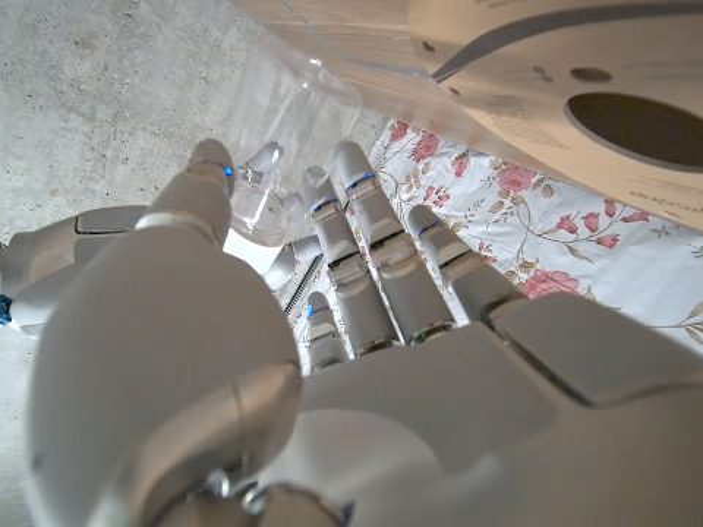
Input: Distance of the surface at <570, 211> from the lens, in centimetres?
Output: About 52.4cm.
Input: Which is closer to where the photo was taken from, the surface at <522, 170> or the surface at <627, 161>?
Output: The surface at <627, 161>.
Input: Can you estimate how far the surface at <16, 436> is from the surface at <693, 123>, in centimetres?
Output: About 128.0cm.
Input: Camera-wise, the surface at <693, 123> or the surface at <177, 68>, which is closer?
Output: The surface at <693, 123>.
